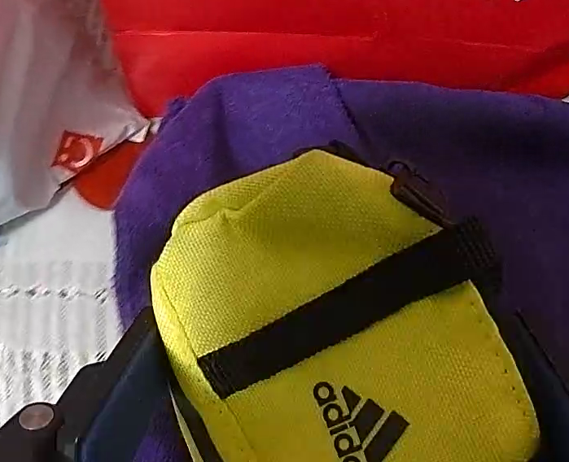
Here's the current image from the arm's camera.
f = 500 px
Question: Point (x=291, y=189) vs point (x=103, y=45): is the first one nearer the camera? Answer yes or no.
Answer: Yes.

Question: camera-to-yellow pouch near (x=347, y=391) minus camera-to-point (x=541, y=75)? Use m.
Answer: -0.106

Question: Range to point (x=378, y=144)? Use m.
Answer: 0.196

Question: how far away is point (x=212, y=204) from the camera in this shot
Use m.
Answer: 0.106

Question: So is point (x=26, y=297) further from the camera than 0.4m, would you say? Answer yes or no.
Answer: No.

